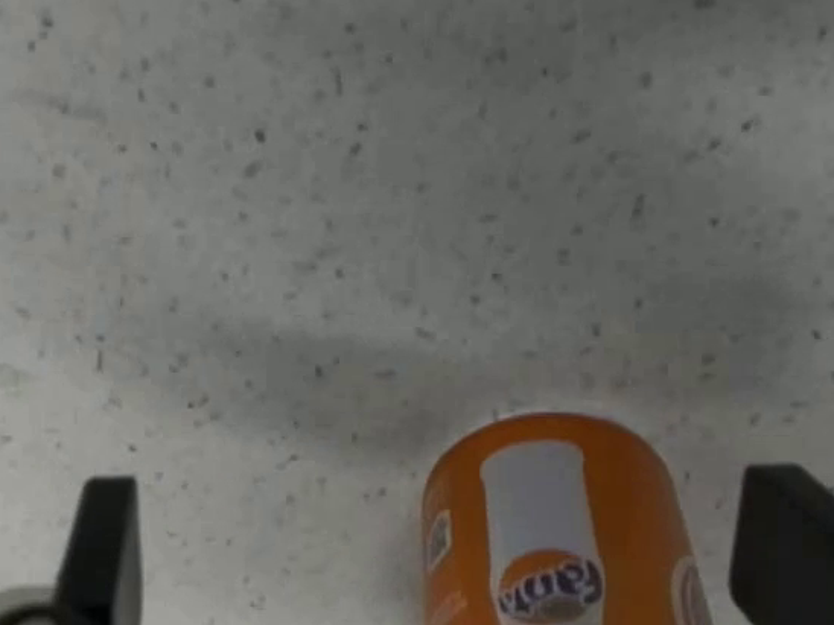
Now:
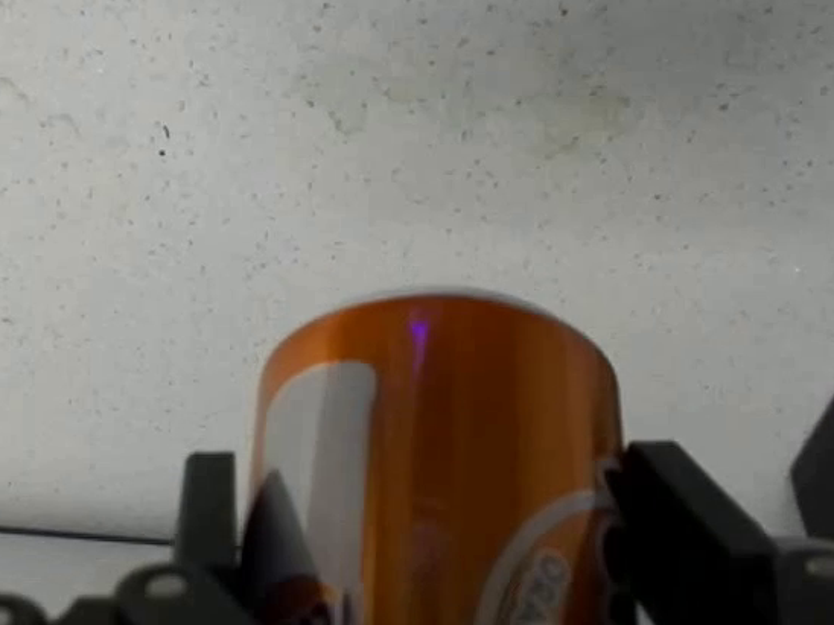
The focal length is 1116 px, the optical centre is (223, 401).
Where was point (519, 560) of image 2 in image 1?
moved
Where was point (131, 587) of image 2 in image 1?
on the gripper
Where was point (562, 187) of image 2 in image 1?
out of view
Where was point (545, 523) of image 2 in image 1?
moved
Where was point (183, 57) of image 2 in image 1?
[236, 569]
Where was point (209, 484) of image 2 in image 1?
on the gripper
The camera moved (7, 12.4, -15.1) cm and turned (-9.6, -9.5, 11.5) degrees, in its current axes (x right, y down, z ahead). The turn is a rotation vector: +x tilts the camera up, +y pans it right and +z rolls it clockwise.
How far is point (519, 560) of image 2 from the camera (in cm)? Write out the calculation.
In image 1: it moved, so can't triangulate
Depth by eye ≈ 14.1 cm
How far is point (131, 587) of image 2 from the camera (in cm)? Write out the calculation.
In image 1: it moves with the camera, so can't triangulate
Depth by eye ≈ 12.4 cm
